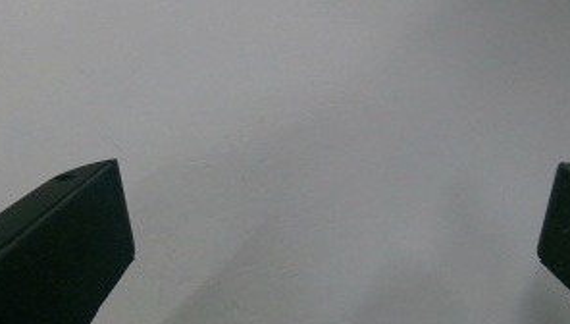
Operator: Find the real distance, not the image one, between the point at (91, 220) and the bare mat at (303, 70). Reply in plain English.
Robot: Roughly 11.5 cm.
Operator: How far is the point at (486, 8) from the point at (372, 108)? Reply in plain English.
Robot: It's about 8.0 cm.
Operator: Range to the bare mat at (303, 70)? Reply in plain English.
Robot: That's 17.1 cm.
